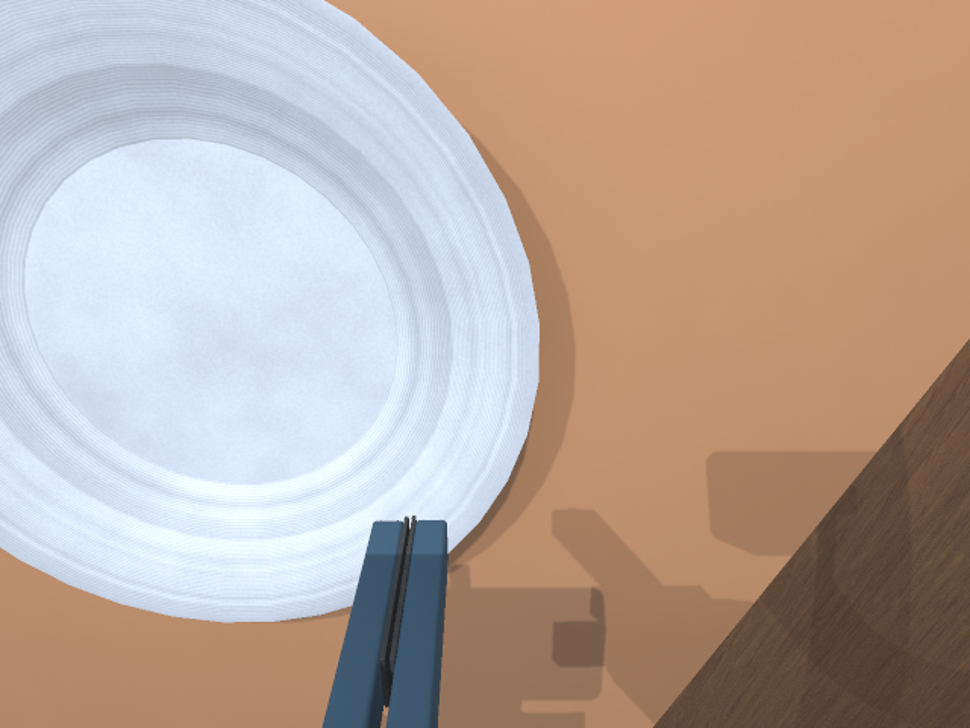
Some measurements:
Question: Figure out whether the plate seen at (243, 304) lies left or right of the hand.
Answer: Left

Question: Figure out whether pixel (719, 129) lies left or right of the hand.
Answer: Right

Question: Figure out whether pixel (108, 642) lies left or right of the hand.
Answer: Left

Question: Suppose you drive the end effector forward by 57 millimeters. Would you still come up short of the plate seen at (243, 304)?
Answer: Yes

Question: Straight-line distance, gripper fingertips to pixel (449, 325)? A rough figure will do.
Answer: 0.07 meters

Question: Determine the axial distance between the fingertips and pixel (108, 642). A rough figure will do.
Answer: 0.08 meters

